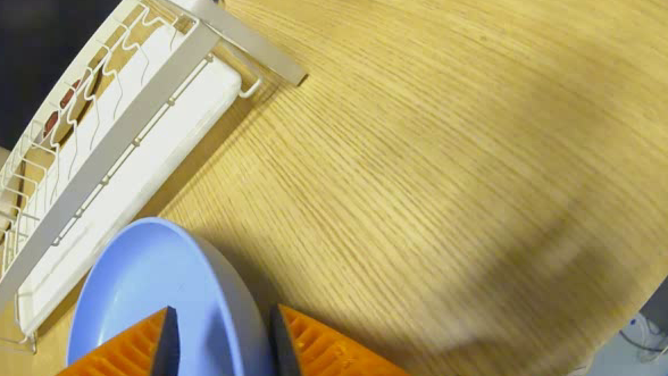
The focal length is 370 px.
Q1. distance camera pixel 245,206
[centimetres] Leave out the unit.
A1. 21.9

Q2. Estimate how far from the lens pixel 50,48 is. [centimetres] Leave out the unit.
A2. 54.7

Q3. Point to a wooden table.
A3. 500,135

